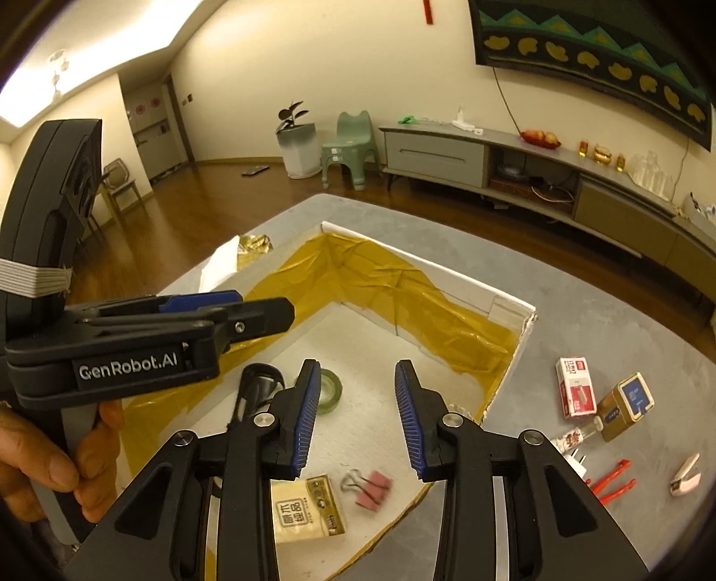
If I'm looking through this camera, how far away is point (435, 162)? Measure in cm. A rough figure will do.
around 131 centimeters

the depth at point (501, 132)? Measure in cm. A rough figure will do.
around 120 centimeters

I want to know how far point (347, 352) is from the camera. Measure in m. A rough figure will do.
around 0.30 meters

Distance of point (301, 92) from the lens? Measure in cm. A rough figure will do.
around 184 centimeters

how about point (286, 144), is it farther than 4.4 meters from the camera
no

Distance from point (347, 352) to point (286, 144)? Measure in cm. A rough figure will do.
around 211 centimeters

